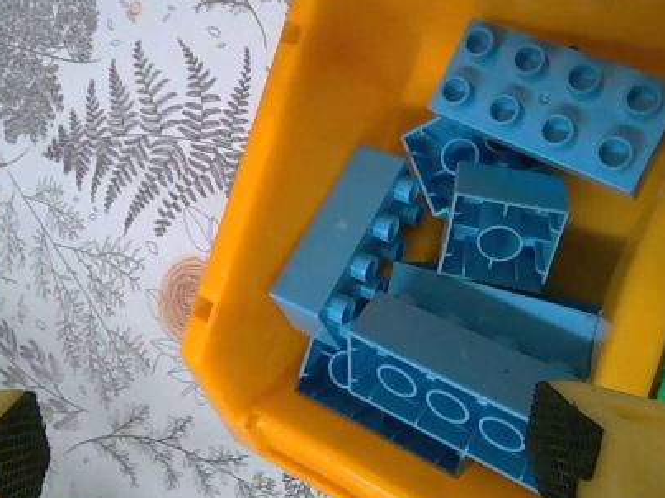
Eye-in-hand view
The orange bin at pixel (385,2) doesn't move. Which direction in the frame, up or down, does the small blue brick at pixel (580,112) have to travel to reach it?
up
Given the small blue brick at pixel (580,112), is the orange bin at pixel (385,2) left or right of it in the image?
left
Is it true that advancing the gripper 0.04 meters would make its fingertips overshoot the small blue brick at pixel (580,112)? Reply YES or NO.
NO
